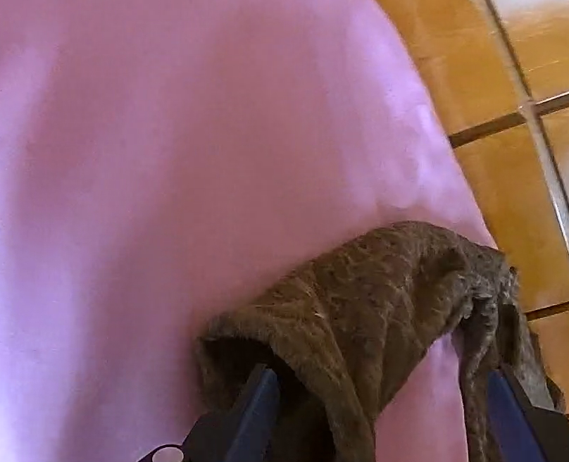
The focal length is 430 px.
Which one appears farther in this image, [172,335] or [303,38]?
[303,38]

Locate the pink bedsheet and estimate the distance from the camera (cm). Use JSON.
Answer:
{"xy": [67, 112], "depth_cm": 13.0}

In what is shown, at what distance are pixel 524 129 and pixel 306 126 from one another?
43.0cm

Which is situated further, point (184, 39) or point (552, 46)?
point (552, 46)

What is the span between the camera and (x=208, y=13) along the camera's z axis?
0.211m

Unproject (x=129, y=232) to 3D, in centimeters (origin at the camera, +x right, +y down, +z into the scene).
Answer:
(-5.3, 0.0, 14.0)

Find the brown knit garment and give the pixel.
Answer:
(356,303)

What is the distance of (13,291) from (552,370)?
94.8cm

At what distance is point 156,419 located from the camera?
0.123 meters

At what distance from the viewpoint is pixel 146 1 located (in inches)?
6.86

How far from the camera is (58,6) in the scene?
0.438 ft

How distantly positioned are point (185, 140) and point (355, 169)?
0.149 meters

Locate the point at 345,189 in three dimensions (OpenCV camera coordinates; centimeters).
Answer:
(3.8, -2.6, 27.3)

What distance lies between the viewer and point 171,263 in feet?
0.493

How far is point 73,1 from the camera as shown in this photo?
0.140m

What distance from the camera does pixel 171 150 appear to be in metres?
0.167

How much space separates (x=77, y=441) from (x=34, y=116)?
0.095m

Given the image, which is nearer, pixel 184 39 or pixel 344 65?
pixel 184 39

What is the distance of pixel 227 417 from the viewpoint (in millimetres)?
90
